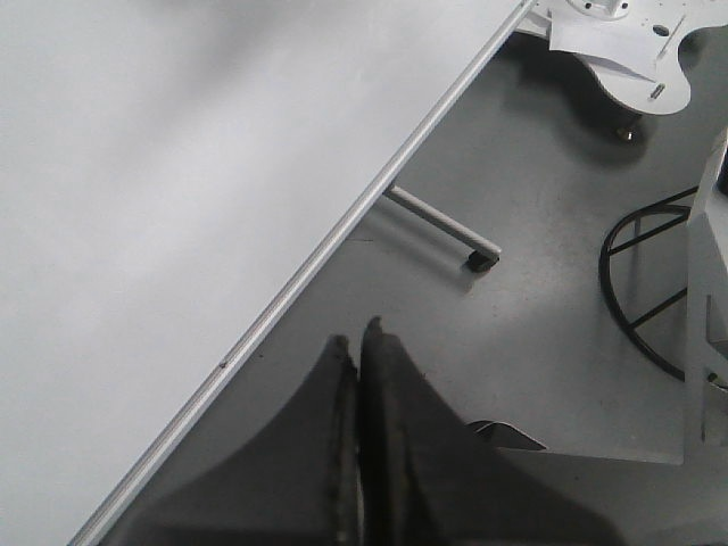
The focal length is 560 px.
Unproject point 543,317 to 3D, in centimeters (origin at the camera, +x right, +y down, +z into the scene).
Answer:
(39.6, 15.6, 124.3)

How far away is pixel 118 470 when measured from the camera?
0.35 metres

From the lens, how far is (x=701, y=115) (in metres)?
1.66

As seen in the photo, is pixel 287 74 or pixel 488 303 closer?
pixel 287 74

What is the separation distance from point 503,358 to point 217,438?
0.59 meters

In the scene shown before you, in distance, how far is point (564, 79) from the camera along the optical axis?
1.66 metres

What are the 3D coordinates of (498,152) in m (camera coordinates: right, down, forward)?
(0.354, -0.251, 1.478)

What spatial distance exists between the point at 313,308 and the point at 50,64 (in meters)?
0.93

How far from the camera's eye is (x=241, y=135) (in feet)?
1.22

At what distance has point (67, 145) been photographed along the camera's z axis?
294 millimetres

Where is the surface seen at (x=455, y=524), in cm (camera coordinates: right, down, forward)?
(0.9, 2.7, 5.5)

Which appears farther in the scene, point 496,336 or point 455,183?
point 455,183

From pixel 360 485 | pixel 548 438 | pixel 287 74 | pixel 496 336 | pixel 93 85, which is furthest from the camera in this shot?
pixel 496 336

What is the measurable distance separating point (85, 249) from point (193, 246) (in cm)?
6.6

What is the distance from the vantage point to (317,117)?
41.5cm

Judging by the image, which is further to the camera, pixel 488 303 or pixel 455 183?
pixel 455 183

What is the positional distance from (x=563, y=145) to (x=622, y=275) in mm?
402

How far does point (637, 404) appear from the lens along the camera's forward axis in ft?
3.84

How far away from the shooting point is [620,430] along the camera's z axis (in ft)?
3.73

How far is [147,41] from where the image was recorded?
0.31 meters

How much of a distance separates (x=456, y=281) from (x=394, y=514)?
1205 mm

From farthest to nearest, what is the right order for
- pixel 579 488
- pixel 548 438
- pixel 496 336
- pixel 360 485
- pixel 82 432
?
1. pixel 496 336
2. pixel 548 438
3. pixel 579 488
4. pixel 82 432
5. pixel 360 485

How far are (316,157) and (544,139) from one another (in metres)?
1.24
